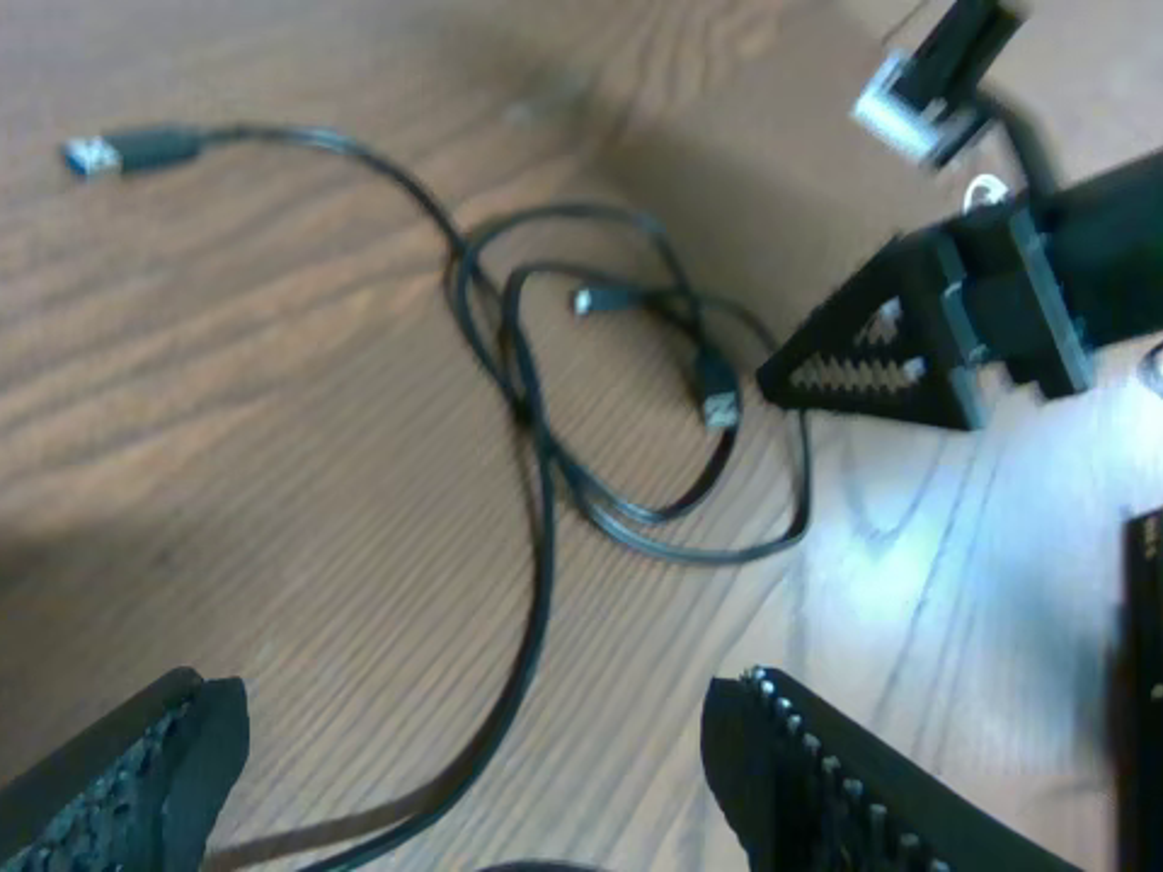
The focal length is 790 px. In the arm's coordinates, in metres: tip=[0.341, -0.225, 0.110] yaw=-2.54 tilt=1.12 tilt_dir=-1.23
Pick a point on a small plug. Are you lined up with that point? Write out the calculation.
Small plug: pixel (136, 148)
Spot straight below the gripper: (238, 834)
Error right in the image ≈ -0.070 m
Error up in the image ≈ 0.196 m
Image right, in the arm's axes = (cos(yaw), sin(yaw)) = (cos(-2.54), sin(-2.54)) = (-0.824, -0.566)
Image up, in the arm's axes = (-sin(yaw), cos(yaw)) = (0.566, -0.824)
Move = error right × image right + error up × image up = -0.070 × (-0.824, -0.566) + 0.196 × (0.566, -0.824) = (0.169, -0.122) m
Target = tip + move = (0.341, -0.225) + (0.169, -0.122) = (0.510, -0.347) m
Distance to move = √(0.169² + (-0.122)²) = 0.208 m
Lined up (within 0.02 m)? 0.208 ≥ 0.02, so no
